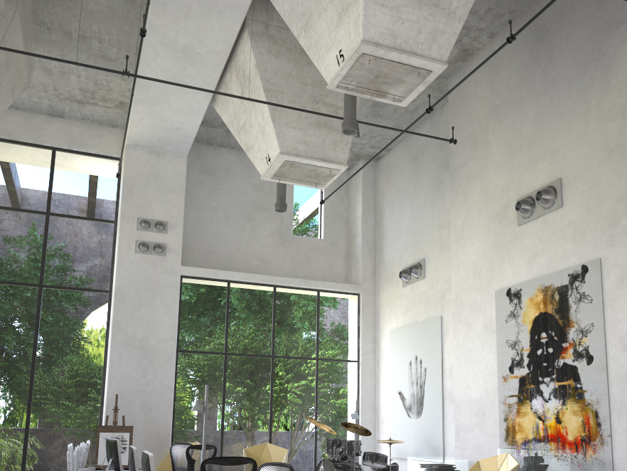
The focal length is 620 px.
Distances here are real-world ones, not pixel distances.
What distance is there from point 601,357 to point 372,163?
32.4 feet

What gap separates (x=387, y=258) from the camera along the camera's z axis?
15833 mm

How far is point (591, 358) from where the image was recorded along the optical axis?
328 inches

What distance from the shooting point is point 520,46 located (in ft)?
36.4

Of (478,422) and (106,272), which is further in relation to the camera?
(106,272)

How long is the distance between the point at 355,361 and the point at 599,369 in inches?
312

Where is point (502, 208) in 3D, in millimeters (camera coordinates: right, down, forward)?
(3267, -452, 10829)

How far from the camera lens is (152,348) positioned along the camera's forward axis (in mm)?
13763

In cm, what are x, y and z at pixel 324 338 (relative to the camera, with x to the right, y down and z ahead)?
(66, 622, 3742)

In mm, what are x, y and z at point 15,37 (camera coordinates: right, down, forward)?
(-4477, -2933, 10019)

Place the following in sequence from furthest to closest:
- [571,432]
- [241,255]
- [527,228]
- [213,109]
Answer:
[241,255]
[213,109]
[527,228]
[571,432]

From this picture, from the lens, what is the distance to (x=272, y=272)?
1611 centimetres

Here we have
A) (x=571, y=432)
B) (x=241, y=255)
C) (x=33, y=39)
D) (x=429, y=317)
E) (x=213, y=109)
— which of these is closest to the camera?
(x=571, y=432)

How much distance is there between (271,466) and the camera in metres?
5.29

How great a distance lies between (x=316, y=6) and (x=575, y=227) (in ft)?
15.5

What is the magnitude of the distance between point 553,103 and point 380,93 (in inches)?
124

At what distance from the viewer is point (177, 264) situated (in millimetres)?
14503

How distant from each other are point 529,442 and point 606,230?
11.1ft

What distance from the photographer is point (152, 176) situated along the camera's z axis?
48.8 feet

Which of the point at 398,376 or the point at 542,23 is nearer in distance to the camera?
the point at 542,23

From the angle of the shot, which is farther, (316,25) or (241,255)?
(241,255)

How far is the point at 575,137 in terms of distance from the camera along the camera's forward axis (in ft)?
30.9

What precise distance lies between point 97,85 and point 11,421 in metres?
47.2
